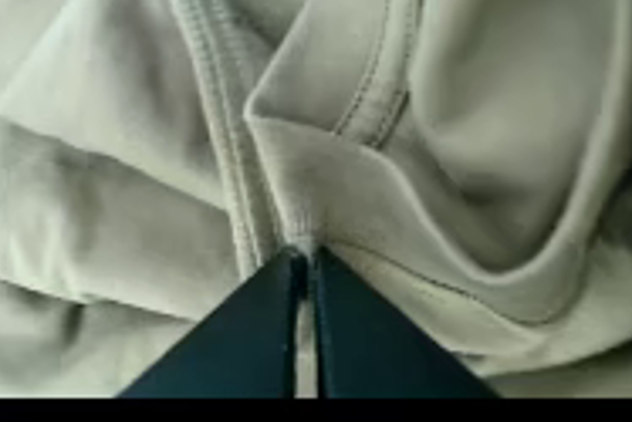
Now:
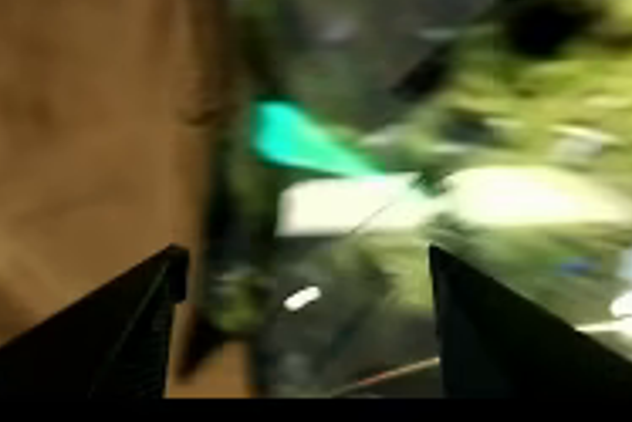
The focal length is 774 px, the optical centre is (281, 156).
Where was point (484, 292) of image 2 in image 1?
on the gripper
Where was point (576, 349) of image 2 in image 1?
on the gripper
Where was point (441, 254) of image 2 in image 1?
on the gripper
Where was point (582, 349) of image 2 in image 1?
on the gripper
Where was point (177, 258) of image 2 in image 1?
on the gripper
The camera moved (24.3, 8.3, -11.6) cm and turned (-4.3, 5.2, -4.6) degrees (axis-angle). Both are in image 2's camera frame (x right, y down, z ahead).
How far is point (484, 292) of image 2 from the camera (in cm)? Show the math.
In image 1: it moves with the camera, so can't triangulate
Depth ≈ 16.5 cm
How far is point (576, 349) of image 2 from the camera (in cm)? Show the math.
In image 1: it moves with the camera, so can't triangulate
Depth ≈ 13.8 cm
